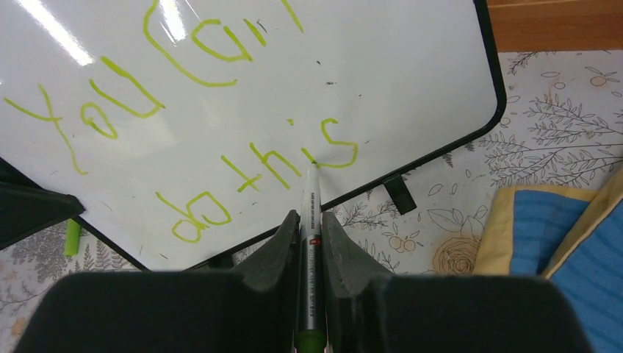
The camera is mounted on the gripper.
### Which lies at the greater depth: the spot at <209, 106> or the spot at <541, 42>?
spot at <541, 42>

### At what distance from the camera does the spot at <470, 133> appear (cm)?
21.1

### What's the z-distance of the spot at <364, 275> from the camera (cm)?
7.7

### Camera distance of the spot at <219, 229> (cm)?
24.4

